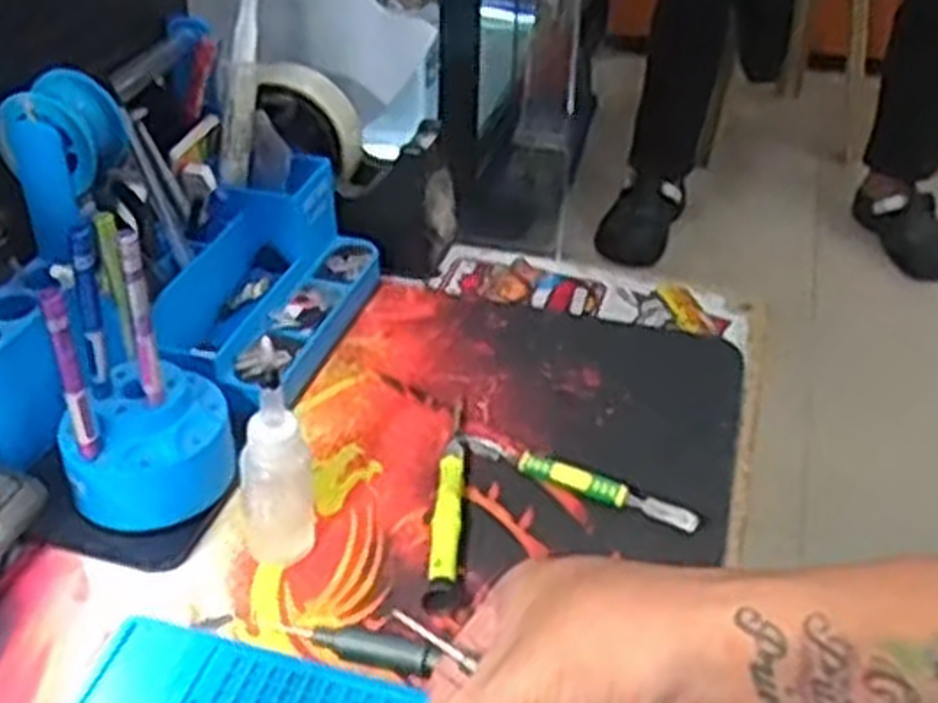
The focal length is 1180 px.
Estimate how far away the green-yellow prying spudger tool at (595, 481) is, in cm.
55.7
